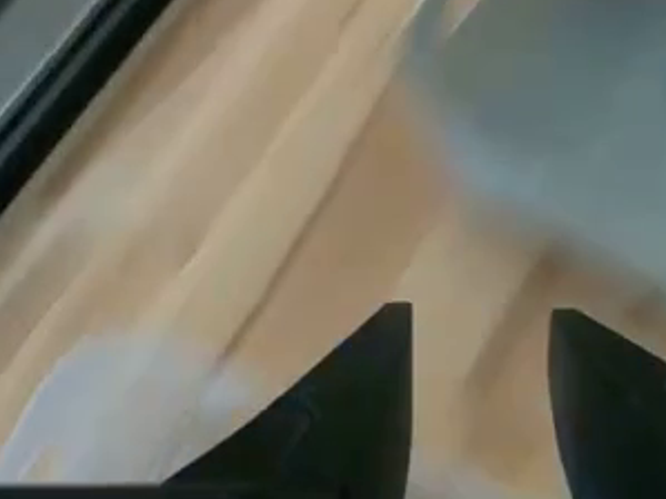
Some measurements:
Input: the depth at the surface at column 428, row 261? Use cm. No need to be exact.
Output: About 31 cm.
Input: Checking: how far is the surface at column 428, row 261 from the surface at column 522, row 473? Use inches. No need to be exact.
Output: Approximately 4 in.
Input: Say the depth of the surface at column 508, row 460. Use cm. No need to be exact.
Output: 27 cm.
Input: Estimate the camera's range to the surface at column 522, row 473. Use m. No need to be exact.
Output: Somewhere near 0.27 m.
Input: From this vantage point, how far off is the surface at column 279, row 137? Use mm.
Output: Its depth is about 343 mm.
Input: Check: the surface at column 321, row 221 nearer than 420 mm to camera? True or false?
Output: True
